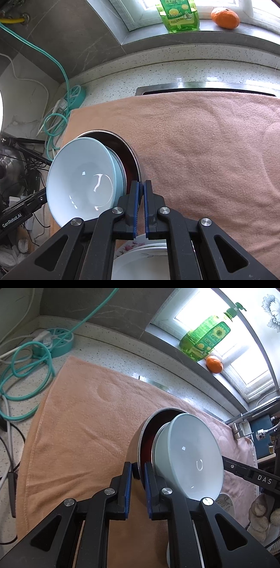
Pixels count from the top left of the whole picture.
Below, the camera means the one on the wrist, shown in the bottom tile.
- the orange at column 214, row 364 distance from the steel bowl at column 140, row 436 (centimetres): 46.3
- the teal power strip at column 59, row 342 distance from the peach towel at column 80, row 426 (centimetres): 21.1
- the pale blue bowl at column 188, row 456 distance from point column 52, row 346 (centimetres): 33.9
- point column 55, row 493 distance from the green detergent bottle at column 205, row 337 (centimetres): 49.7
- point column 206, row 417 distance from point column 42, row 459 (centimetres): 40.5
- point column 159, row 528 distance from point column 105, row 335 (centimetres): 48.5
